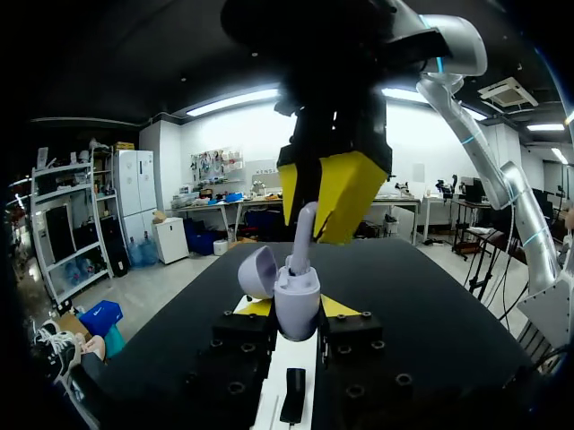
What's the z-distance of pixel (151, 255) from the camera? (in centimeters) 223.5
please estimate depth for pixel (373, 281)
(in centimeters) 41.9
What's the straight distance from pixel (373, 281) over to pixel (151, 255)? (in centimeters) 308.9
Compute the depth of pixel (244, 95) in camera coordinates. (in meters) 2.356
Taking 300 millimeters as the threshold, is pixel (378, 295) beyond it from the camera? yes
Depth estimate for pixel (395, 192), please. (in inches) 99.6
